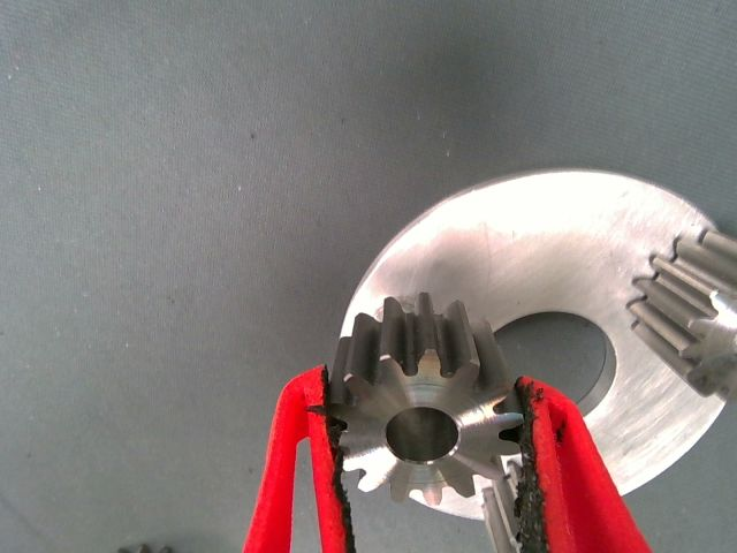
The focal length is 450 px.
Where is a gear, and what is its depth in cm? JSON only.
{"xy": [420, 385], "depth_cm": 8.4}
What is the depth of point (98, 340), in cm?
15.4
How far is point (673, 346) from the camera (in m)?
0.124
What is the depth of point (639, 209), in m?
0.128
